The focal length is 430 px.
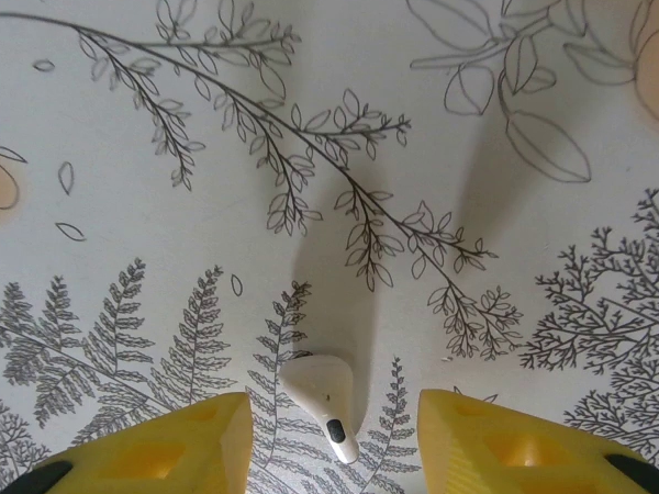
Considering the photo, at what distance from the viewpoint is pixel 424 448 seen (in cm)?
8.7

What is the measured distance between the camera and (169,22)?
0.079 meters

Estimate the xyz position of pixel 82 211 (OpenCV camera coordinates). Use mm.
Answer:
(-54, -8, 94)

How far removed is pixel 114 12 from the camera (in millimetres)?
80

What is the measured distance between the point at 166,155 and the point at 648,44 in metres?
0.092

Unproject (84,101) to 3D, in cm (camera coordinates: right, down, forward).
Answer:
(-5.0, -2.9, 8.6)

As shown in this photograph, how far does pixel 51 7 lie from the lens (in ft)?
0.263

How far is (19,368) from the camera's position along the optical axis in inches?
4.35

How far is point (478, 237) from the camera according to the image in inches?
3.51

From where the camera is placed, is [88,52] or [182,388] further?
[182,388]

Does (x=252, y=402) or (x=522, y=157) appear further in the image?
(x=252, y=402)

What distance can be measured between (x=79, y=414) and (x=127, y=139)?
0.077 metres

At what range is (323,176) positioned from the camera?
87 millimetres

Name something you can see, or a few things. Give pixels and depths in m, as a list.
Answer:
- fern-printed tablecloth [305,115]: 0.083 m
- fern-print table [305,93]: 0.082 m
- loose earbud [317,384]: 0.097 m

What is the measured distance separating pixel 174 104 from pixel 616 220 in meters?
0.092

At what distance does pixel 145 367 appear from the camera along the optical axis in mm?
107

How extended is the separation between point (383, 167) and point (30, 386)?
10.8cm

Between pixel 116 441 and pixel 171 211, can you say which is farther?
pixel 171 211
